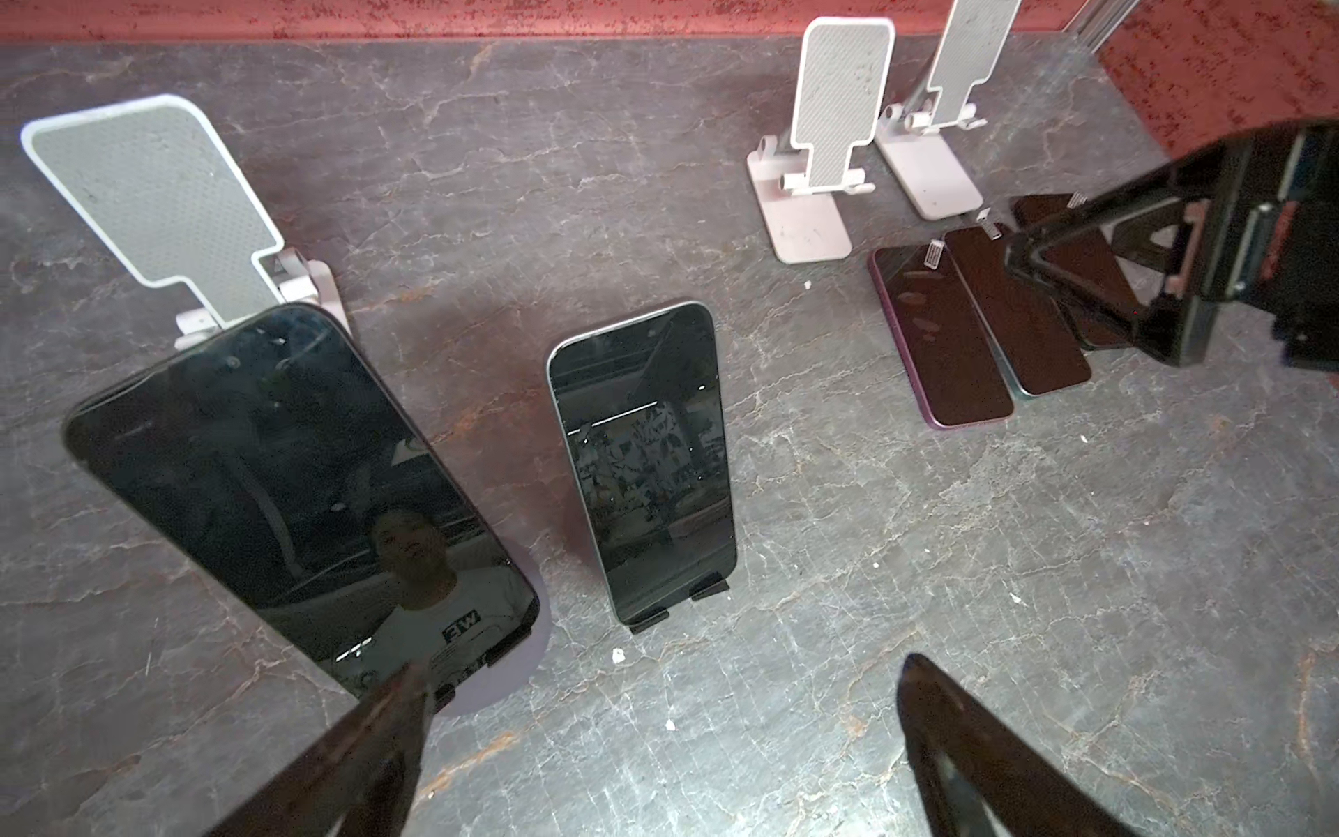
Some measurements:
From the image, the width of the smaller phone at 644,463 is estimated at 7 centimeters.
Seen from the camera, of the smaller phone at 644,463 and the large phone at 290,492 the further one is the smaller phone.
